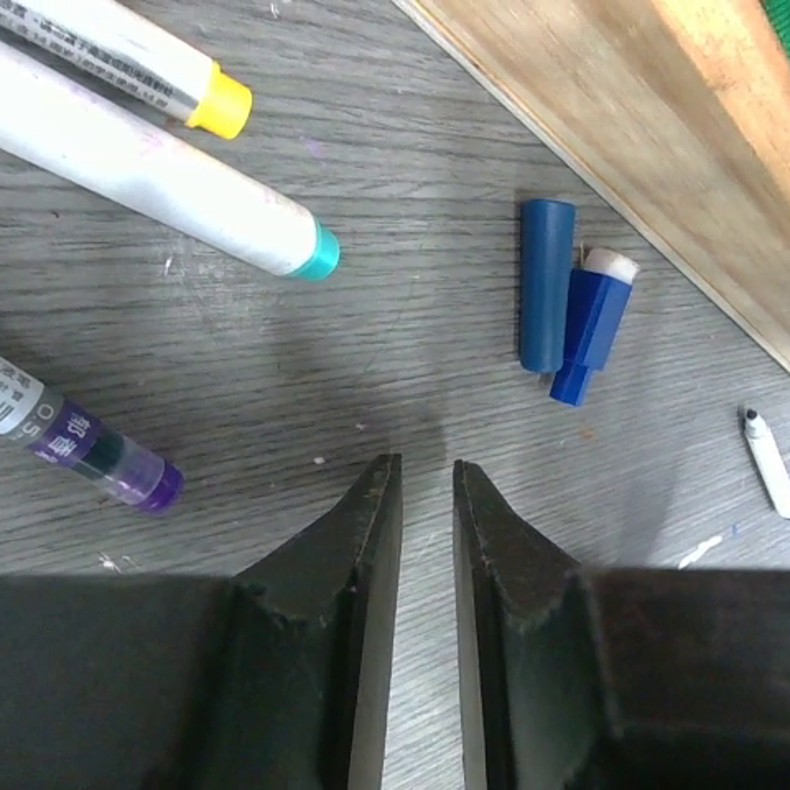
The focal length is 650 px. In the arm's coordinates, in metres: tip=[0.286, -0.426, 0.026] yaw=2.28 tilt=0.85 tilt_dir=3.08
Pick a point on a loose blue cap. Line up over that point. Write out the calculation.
Loose blue cap: at (547, 282)
Spot straight below the gripper: (406, 461)
Error right in the image: about 0.031 m
Error up in the image: about 0.042 m
Image right, in the arm's axes = (cos(yaw), sin(yaw)) = (cos(2.28), sin(2.28)) = (-0.651, 0.759)
Image up, in the arm's axes = (-sin(yaw), cos(yaw)) = (-0.759, -0.651)
Move = error right * image right + error up * image up = 0.031 * (-0.651, 0.759) + 0.042 * (-0.759, -0.651) = (-0.052, -0.004) m
New position = tip + move = (0.286, -0.426) + (-0.052, -0.004) = (0.234, -0.430) m
Length of the move = sqrt((-0.052)^2 + (-0.004)^2) = 0.052 m
Already lined up (within 0.02 m)? 0.052 >= 0.02, so no
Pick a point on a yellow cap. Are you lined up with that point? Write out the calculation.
Yellow cap: at (219, 106)
Spot straight below the gripper: (406, 461)
Error right in the image: about -0.043 m
Error up in the image: about 0.074 m
Image right, in the arm's axes = (cos(yaw), sin(yaw)) = (cos(2.28), sin(2.28)) = (-0.651, 0.759)
Image up, in the arm's axes = (-sin(yaw), cos(yaw)) = (-0.759, -0.651)
Move = error right * image right + error up * image up = -0.043 * (-0.651, 0.759) + 0.074 * (-0.759, -0.651) = (-0.028, -0.081) m
New position = tip + move = (0.286, -0.426) + (-0.028, -0.081) = (0.258, -0.507) m
Length of the move = sqrt((-0.028)^2 + (-0.081)^2) = 0.086 m
Lined up (within 0.02 m)? 0.086 >= 0.02, so no
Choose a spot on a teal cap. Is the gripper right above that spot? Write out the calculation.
Teal cap: at (318, 254)
Spot straight below the gripper: (406, 461)
Error right in the image: about -0.029 m
Error up in the image: about 0.051 m
Image right, in the arm's axes = (cos(yaw), sin(yaw)) = (cos(2.28), sin(2.28)) = (-0.651, 0.759)
Image up, in the arm's axes = (-sin(yaw), cos(yaw)) = (-0.759, -0.651)
Move = error right * image right + error up * image up = -0.029 * (-0.651, 0.759) + 0.051 * (-0.759, -0.651) = (-0.020, -0.055) m
New position = tip + move = (0.286, -0.426) + (-0.020, -0.055) = (0.266, -0.481) m
Length of the move = sqrt((-0.020)^2 + (-0.055)^2) = 0.059 m
Lined up (within 0.02 m)? 0.059 >= 0.02, so no
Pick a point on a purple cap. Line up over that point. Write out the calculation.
Purple cap: at (155, 481)
Spot straight below the gripper: (406, 461)
Error right in the image: about -0.059 m
Error up in the image: about 0.014 m (measured parallel to the ground, though from here the point appears below the landing spot)
Image right, in the arm's axes = (cos(yaw), sin(yaw)) = (cos(2.28), sin(2.28)) = (-0.651, 0.759)
Image up, in the arm's axes = (-sin(yaw), cos(yaw)) = (-0.759, -0.651)
Move = error right * image right + error up * image up = -0.059 * (-0.651, 0.759) + 0.014 * (-0.759, -0.651) = (0.028, -0.054) m
New position = tip + move = (0.286, -0.426) + (0.028, -0.054) = (0.314, -0.480) m
Length of the move = sqrt(0.028^2 + (-0.054)^2) = 0.061 m
Already lined up (within 0.02 m)? 0.061 >= 0.02, so no
